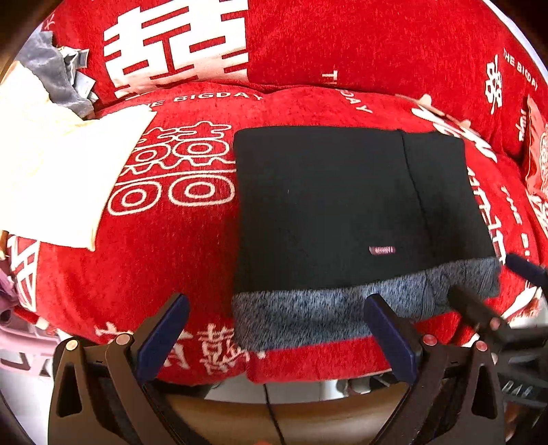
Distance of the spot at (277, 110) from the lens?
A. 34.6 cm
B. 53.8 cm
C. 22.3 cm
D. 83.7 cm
A. 34.6 cm
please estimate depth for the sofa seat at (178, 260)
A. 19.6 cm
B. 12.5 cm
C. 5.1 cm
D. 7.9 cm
A. 19.6 cm
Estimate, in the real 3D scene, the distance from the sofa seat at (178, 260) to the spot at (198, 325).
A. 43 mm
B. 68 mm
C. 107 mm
B. 68 mm
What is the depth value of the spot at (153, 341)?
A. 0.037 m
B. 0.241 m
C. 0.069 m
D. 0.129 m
C. 0.069 m
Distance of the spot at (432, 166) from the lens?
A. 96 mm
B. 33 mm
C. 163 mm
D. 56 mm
C. 163 mm
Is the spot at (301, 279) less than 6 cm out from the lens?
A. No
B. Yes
A. No
